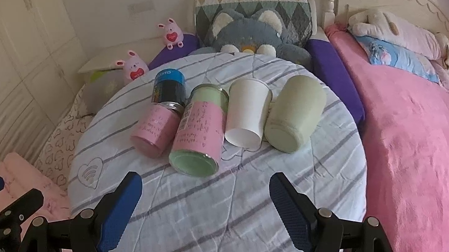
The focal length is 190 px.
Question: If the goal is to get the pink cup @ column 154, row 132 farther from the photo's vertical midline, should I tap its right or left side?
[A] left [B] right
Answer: [B] right

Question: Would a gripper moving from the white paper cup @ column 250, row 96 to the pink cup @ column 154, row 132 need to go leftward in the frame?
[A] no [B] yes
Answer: [B] yes

